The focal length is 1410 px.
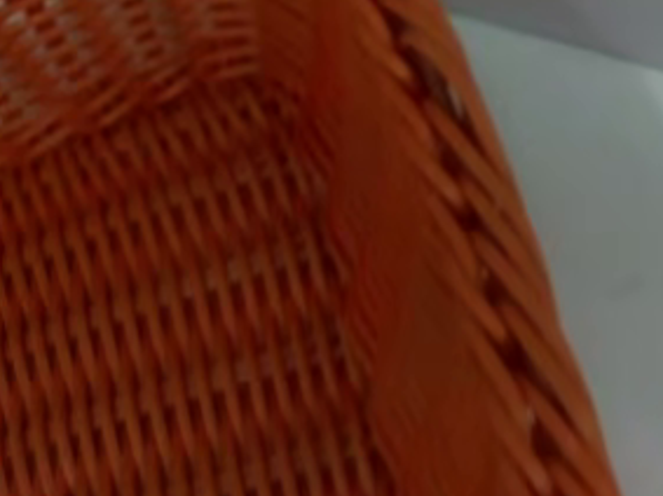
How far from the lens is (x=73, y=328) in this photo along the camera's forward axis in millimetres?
332

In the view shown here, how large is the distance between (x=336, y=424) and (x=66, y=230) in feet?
0.295

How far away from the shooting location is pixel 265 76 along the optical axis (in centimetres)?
33.9

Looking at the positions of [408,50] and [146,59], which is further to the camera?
[146,59]

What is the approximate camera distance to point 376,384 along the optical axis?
11.63 inches

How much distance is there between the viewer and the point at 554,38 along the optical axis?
0.330 m

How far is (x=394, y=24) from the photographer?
0.251 m

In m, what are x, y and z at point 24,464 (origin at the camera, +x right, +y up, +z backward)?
(-0.069, -0.049, -0.318)

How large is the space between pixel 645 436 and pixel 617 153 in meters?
0.064

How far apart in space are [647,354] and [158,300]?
0.111 meters

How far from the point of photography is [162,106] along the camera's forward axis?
34.6 cm

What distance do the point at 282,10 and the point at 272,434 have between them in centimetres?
9.5

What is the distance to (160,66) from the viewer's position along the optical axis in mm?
342

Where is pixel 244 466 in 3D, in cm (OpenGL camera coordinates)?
(-1.9, -4.7, -30.3)

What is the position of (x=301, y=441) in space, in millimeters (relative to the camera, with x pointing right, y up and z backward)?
(-6, -41, -300)

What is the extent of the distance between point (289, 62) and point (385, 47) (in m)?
0.088

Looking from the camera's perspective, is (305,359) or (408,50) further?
(305,359)

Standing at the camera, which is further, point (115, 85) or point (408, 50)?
point (115, 85)

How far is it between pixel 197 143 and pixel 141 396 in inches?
2.49

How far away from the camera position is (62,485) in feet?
1.024

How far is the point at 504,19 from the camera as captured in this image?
334 mm
